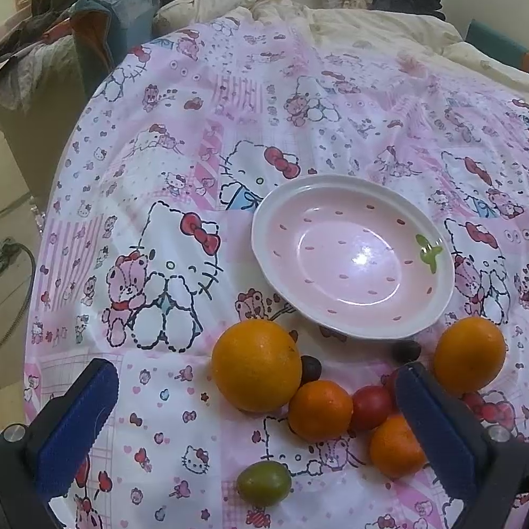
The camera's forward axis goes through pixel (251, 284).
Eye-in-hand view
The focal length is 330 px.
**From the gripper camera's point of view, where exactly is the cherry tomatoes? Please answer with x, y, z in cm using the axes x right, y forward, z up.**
(7.9, 20.1, -9.4)

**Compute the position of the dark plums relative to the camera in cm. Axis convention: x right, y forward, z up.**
(4.0, 22.7, -7.1)

